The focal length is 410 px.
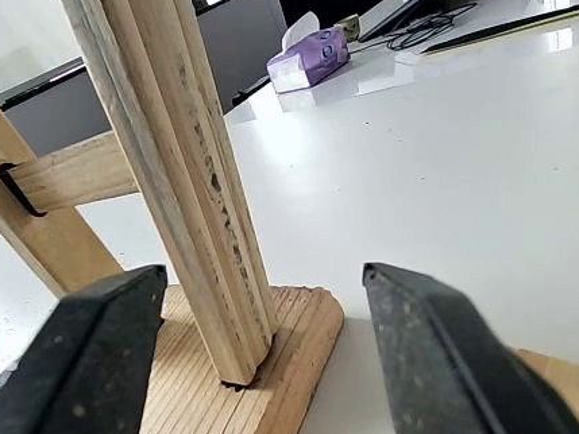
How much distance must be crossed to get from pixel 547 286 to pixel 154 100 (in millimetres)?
184

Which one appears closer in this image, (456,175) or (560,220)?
(560,220)

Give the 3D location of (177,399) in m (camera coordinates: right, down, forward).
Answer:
(-0.053, 0.086, 0.185)

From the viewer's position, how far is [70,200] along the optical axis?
18.7cm

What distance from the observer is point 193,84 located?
5.17 inches

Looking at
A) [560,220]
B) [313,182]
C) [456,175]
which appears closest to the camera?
[560,220]

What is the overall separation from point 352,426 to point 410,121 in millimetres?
324

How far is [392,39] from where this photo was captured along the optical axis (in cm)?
76.5

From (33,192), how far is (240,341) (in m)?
0.125

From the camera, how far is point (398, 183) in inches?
12.72

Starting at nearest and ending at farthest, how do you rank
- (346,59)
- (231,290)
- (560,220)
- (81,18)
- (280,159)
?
(81,18) < (231,290) < (560,220) < (280,159) < (346,59)

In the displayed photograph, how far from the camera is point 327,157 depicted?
1.415ft

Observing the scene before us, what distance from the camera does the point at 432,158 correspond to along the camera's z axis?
33.8 centimetres

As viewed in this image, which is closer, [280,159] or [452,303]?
[452,303]

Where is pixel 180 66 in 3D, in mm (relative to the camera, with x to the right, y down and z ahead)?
(-33, -44, 125)

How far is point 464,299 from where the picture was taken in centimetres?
7.2

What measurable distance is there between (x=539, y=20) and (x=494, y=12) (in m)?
0.145

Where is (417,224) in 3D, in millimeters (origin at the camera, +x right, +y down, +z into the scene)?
(83, 5, 268)

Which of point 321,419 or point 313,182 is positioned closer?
point 321,419

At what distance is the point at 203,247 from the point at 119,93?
5.4 centimetres

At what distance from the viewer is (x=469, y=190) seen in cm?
27.9

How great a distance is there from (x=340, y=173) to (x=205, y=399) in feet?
0.829

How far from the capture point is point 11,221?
0.201 m
